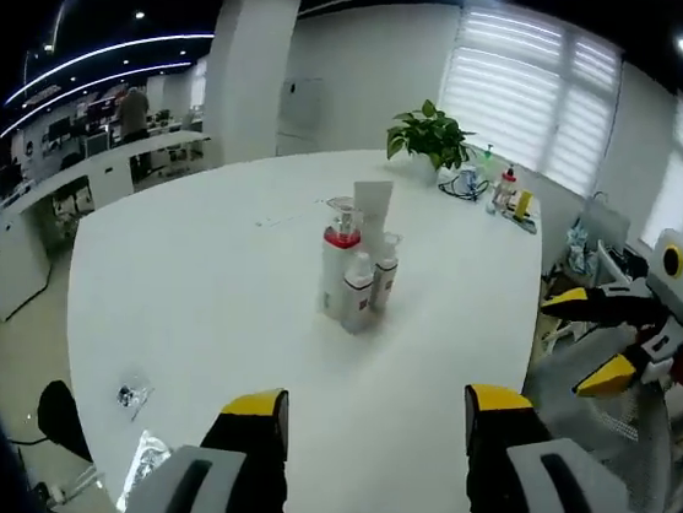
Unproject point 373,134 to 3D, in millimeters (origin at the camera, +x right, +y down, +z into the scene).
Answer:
(324, -1376, 2675)

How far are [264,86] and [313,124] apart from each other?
0.916 metres

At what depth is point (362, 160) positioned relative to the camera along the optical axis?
1.282 m

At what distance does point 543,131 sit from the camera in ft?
5.161

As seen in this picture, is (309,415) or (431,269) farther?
(431,269)

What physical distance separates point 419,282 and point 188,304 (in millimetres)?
391

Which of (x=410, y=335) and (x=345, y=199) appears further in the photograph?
(x=410, y=335)

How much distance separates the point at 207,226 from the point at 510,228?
943 millimetres

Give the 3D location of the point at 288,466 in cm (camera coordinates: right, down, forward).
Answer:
(-5.7, 19.4, 18.1)

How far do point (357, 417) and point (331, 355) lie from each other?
0.287 feet

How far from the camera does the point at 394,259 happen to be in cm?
33.2

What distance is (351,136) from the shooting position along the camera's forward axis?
2856 mm

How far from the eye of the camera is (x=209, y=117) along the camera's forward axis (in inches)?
93.02

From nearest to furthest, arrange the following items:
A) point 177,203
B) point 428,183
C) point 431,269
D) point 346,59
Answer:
1. point 431,269
2. point 177,203
3. point 428,183
4. point 346,59

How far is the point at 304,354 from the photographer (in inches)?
11.81

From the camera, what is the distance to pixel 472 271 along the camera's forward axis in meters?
0.501

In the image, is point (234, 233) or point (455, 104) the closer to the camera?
point (234, 233)

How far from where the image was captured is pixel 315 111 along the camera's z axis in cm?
293.7

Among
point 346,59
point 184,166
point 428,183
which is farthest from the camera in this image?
point 184,166

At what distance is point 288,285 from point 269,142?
2.859 meters

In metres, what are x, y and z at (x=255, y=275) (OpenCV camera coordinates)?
(-0.143, 0.030, 0.415)

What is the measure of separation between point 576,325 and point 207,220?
1259mm

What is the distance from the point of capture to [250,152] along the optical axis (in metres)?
2.654
